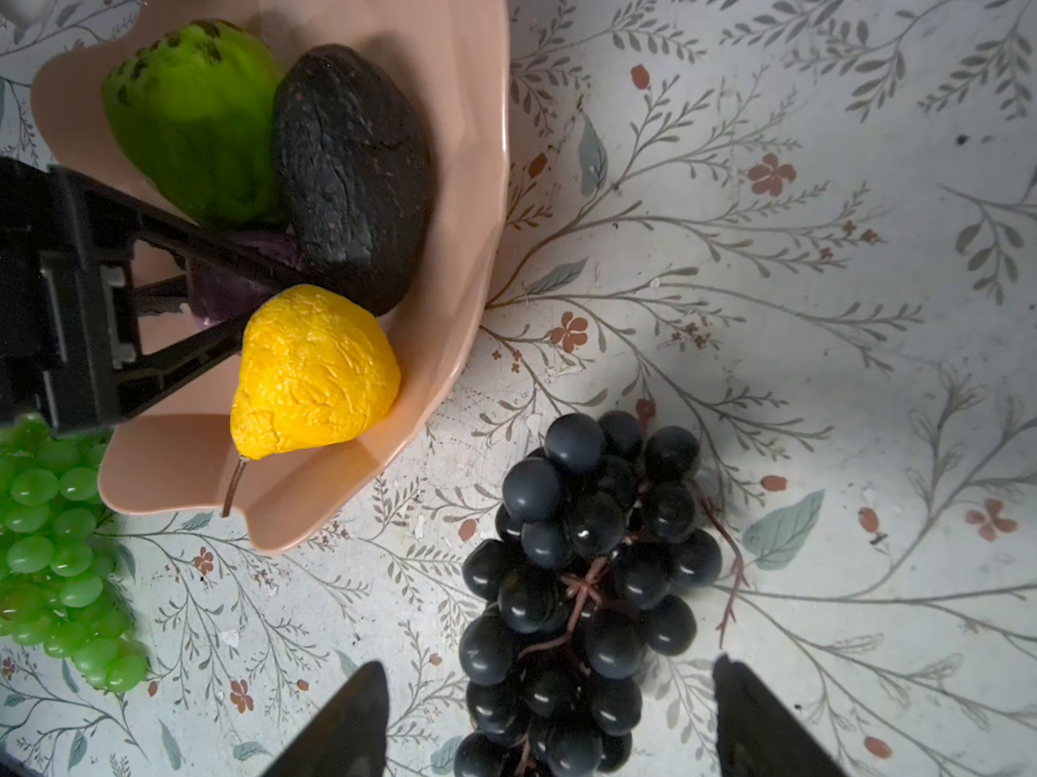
Edge to edge, the dark wrinkled avocado seen at column 351, row 135 spans 0.056 m.
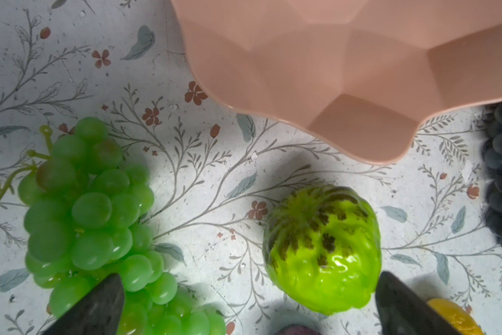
Edge to edge, the bumpy lime-green fruit seen at column 322, row 231 spans 0.066 m.
